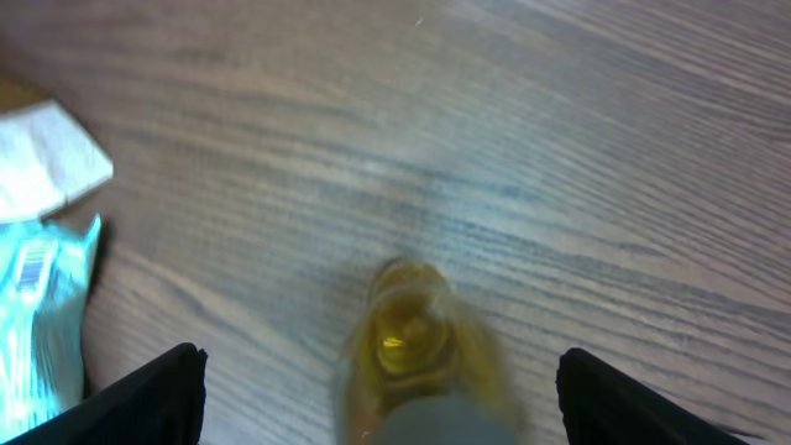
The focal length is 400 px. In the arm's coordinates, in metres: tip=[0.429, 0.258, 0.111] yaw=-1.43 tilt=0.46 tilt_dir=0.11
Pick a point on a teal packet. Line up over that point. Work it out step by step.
Teal packet: at (47, 254)
Where the gripper would land: (389, 295)
Gap right in the picture ≈ -0.165 m
Gap up in the picture ≈ 0.021 m
Picture right, in the arm's axes = (cos(yaw), sin(yaw)) = (cos(-1.43), sin(-1.43)) = (0.140, -0.990)
Picture up, in the arm's axes = (-sin(yaw), cos(yaw)) = (0.990, 0.140)
Move = gap right × picture right + gap up × picture up = -0.165 × (0.140, -0.990) + 0.021 × (0.990, 0.140) = (-0.002, 0.166) m
Goal = tip + move = (0.429, 0.258) + (-0.002, 0.166) = (0.427, 0.424) m
Length of the move = √((-0.002)² + 0.166²) = 0.166 m
Lined up to begin with (within 0.02 m)? 0.166 ≥ 0.02, so no
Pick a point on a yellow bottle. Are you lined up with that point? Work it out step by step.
Yellow bottle: at (422, 354)
Where the gripper would land: (389, 295)
Gap right in the picture ≈ 0.017 m
Gap up in the picture ≈ -0.030 m
Picture right, in the arm's axes = (cos(yaw), sin(yaw)) = (cos(-1.43), sin(-1.43)) = (0.140, -0.990)
Picture up, in the arm's axes = (-sin(yaw), cos(yaw)) = (0.990, 0.140)
Move = gap right × picture right + gap up × picture up = 0.017 × (0.140, -0.990) + (-0.030) × (0.990, 0.140) = (-0.027, -0.021) m
Goal = tip + move = (0.429, 0.258) + (-0.027, -0.021) = (0.402, 0.237) m
Length of the move = √((-0.027)² + (-0.021)²) = 0.034 m
Lined up (within 0.02 m)? 0.034 ≥ 0.02, so no
